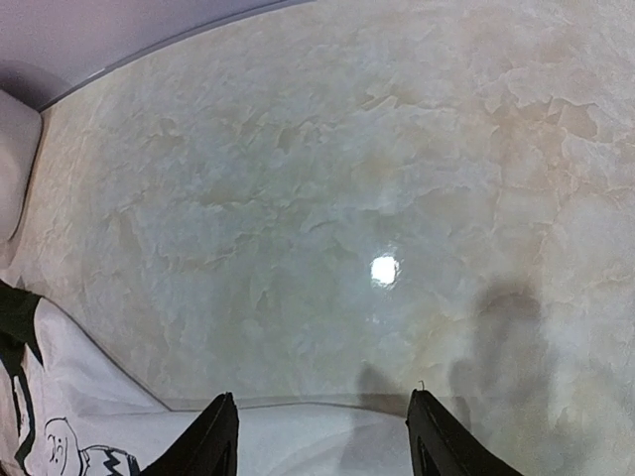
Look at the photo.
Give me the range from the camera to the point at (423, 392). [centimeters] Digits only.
8.7

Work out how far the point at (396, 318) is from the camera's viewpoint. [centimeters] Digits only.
18.7

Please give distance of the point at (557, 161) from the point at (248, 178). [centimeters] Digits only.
20.7

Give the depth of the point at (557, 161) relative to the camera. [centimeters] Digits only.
16.7

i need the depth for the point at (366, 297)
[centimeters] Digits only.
19.5

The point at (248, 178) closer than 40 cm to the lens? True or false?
True.

